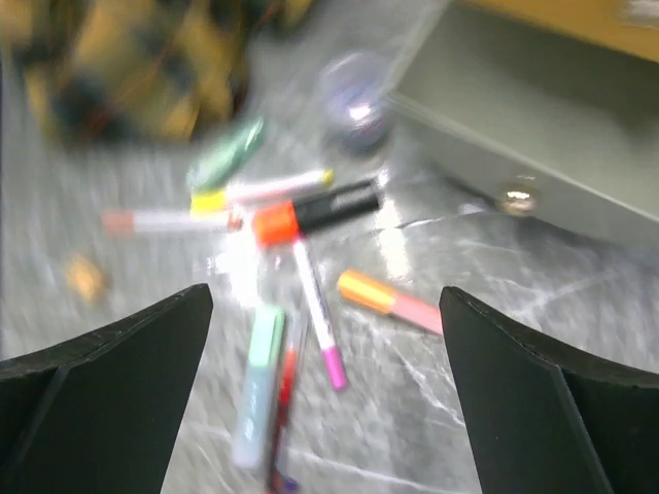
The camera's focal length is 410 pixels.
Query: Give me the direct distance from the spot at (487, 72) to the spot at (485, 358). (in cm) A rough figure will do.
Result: 31 centimetres
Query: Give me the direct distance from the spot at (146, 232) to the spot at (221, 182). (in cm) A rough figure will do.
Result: 8 centimetres
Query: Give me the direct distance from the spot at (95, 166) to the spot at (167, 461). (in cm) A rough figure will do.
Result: 32 centimetres
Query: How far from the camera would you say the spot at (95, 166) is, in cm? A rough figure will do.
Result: 36 centimetres
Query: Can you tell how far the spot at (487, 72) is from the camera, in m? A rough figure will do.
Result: 0.34 metres
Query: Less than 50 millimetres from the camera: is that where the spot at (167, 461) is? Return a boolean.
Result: false
